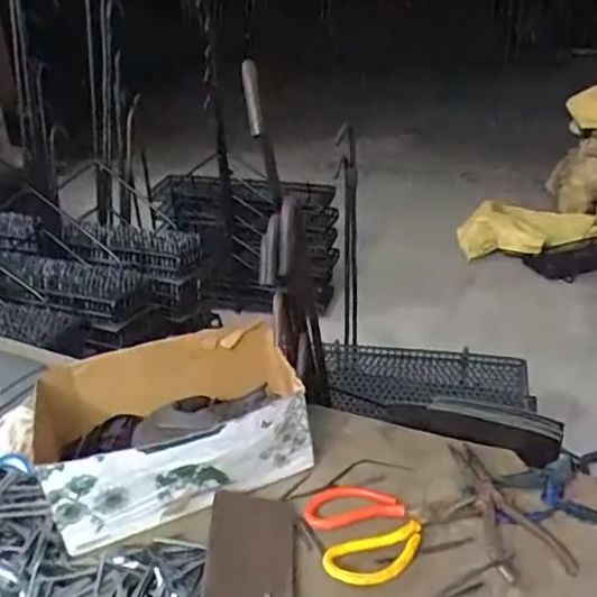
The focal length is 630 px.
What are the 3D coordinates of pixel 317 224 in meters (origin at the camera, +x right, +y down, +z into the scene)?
(0.062, -0.247, 2.127)

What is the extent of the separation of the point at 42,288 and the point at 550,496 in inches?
39.98

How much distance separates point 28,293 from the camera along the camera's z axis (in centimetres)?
128.0

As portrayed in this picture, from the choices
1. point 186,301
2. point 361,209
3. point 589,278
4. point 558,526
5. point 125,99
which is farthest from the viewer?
point 361,209

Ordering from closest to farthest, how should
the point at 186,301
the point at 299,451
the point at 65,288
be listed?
the point at 299,451 < the point at 65,288 < the point at 186,301

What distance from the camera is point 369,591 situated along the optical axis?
571mm

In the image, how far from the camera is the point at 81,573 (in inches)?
23.93

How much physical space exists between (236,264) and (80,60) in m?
0.912

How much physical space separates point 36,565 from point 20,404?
23.3 cm

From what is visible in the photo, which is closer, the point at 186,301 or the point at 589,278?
the point at 186,301

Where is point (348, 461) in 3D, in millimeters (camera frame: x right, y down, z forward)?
(57, 188, 727)

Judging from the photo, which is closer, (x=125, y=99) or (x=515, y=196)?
(x=125, y=99)

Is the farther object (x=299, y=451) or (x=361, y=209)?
(x=361, y=209)

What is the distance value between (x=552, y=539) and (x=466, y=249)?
172.1 centimetres

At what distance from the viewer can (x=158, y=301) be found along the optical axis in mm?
1425

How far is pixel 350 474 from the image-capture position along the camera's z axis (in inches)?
27.56

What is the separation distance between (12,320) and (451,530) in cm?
86.8

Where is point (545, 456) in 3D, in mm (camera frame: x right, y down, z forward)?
(273, 174, 698)

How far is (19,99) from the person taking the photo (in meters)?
1.392

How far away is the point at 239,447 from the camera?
65.8cm

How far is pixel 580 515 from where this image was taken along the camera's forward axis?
62.3 cm

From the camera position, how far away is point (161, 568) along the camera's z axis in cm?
60.2

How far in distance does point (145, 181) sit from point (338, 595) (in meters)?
1.407
